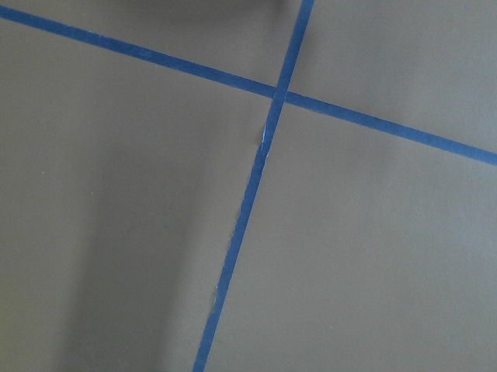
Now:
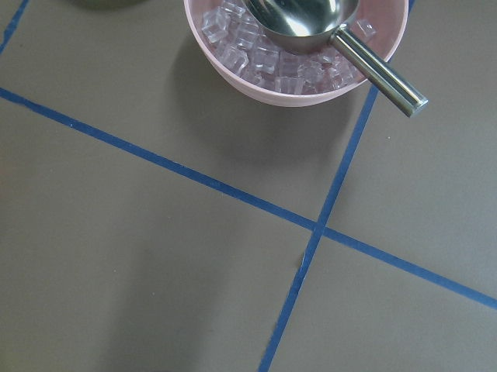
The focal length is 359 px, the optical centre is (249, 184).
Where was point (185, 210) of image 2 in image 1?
[113, 91]
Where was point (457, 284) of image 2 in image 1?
[452, 142]
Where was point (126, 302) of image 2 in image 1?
[63, 206]
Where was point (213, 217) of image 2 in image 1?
[149, 95]
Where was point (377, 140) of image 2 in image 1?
out of view
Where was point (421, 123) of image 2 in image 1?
out of view
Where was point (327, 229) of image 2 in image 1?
[290, 94]
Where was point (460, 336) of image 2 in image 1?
[456, 202]
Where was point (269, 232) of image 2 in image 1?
[220, 105]
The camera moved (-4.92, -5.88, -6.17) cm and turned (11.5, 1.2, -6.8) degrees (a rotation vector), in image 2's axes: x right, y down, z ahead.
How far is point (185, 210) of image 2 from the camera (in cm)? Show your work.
In image 1: (113, 91)
Lens distortion: small
Without the rotation = (113, 91) rotated by (-11.5, -1.2, 6.8) degrees = (117, 149)
Disparity in x = 117 - 185 = -68 px
Pixels from centre = 117 - 249 = -132 px
Depth = (focal length * move right - pixels from centre * move ahead) / disparity = (359 * (-4.92) - (-132) * (-6.17)) / (-68) = (-1766.28 - 814.44) / (-68) = -2580.72 / (-68) = 38.0 cm
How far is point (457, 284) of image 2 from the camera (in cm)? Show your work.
In image 1: (452, 142)
Lens distortion: small
Without the rotation = (452, 142) rotated by (-11.5, -1.2, 6.8) degrees = (442, 238)
Disparity in y = 238 - 284 = -46 px
Pixels from centre = 238 - 184 = 54 px
Depth = (focal length * move down - pixels from centre * move ahead) / disparity = (359 * (-5.88) - 54 * (-6.17)) / (-46) = (-2110.92 - (-333.18)) / (-46) = -1777.74 / (-46) = 38.6 cm
